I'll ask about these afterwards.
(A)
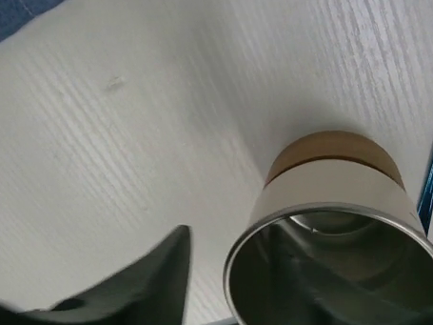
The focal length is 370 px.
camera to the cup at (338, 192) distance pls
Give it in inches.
approximately 5.1 in
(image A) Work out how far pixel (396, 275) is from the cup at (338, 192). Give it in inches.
approximately 2.4 in
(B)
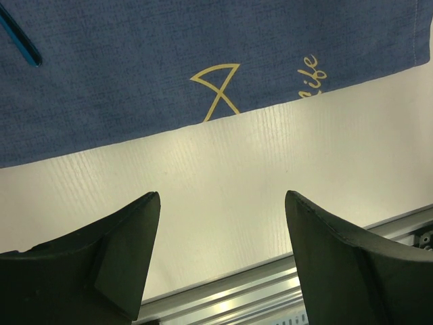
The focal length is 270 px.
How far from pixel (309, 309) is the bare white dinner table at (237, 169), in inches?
approximately 8.1 in
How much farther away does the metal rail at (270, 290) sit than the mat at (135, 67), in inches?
approximately 5.8 in
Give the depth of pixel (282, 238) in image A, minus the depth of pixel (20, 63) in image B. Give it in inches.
-3.8 in
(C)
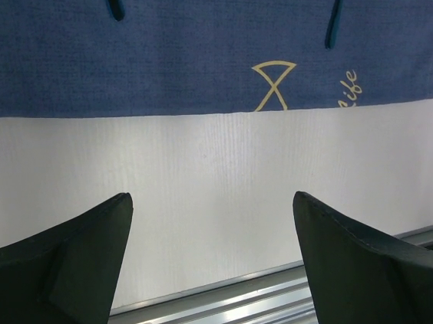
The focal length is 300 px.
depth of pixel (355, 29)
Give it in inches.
approximately 12.9 in
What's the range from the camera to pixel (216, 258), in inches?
approximately 14.2 in
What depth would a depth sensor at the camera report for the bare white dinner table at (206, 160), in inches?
approximately 12.5 in
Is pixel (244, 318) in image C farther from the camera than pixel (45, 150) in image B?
yes
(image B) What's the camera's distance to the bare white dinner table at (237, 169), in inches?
approximately 12.0 in
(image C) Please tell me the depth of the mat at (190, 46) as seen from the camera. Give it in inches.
approximately 10.7 in
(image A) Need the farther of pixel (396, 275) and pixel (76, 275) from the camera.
pixel (76, 275)
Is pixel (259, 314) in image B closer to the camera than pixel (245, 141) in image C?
no
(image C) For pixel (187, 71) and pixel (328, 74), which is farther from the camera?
pixel (328, 74)
